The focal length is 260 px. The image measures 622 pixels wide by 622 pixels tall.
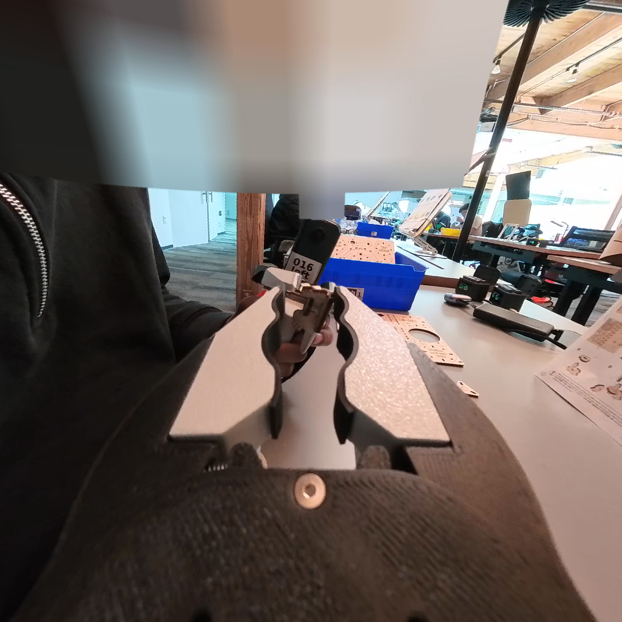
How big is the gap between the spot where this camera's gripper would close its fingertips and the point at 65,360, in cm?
19.6

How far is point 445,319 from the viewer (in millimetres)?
564

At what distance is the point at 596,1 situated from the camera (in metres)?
2.476

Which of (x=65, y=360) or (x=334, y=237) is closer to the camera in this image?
(x=65, y=360)

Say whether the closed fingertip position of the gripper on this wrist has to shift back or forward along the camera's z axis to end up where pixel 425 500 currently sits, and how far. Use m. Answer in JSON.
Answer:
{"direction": "back", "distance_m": 0.104}

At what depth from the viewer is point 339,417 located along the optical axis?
7.7 cm

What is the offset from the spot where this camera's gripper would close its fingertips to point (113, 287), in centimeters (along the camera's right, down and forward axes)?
(-18.0, -0.7, 8.6)

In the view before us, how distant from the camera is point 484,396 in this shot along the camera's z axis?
325 millimetres

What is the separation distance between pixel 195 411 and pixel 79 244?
23.0 cm

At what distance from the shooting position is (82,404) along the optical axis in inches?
7.61

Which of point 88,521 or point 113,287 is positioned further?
point 113,287

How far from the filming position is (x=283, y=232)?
7.702 feet

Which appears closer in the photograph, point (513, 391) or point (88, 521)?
point (88, 521)

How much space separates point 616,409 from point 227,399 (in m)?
0.429

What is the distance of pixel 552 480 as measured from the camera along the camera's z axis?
0.224m

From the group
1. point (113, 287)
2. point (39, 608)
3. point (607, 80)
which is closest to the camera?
point (39, 608)

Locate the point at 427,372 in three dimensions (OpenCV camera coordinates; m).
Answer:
(0.036, 0.019, 0.081)

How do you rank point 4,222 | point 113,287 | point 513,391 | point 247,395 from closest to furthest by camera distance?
point 247,395 → point 4,222 → point 113,287 → point 513,391

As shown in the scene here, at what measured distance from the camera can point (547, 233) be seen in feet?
15.878

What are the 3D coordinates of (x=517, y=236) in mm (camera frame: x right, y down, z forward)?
(2068, -752, 2618)

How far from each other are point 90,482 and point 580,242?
3.821 metres

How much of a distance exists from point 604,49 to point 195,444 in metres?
6.589

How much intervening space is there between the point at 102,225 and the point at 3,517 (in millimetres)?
209

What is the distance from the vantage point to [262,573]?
0.040m

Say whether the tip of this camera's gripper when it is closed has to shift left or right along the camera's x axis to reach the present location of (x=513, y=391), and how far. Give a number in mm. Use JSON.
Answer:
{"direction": "right", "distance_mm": 265}

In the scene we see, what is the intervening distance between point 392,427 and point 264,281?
0.160 m

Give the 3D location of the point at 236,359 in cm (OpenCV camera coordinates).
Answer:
(-2.4, 1.6, 8.5)
